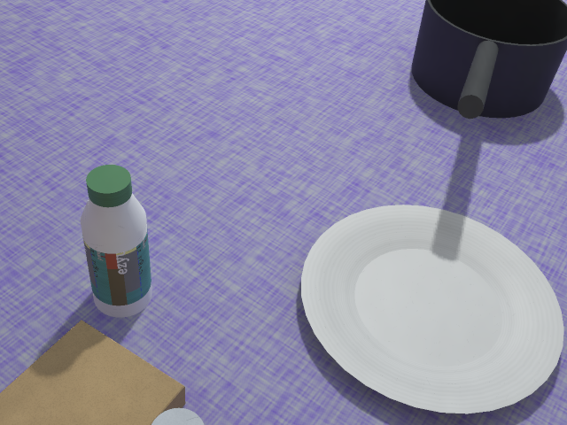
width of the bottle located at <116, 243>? 4cm.
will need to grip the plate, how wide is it 21cm.
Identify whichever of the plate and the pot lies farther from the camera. The pot.
